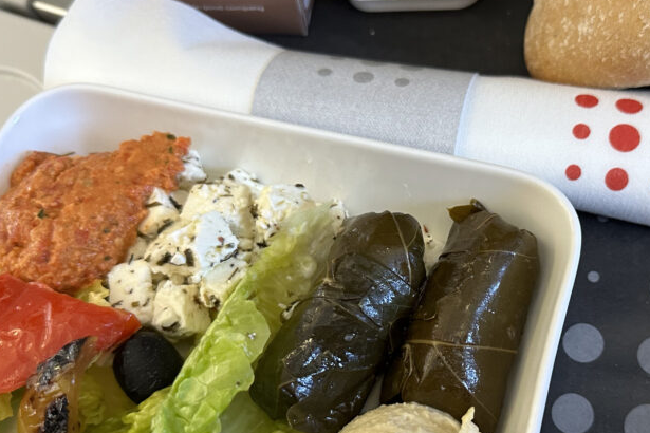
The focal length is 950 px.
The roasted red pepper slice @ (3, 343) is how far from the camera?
approx. 23.5 centimetres

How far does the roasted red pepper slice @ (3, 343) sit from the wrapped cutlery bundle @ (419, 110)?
approx. 12.7 centimetres

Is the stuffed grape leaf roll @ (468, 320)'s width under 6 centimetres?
yes

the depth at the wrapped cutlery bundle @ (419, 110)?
approx. 27.4 centimetres

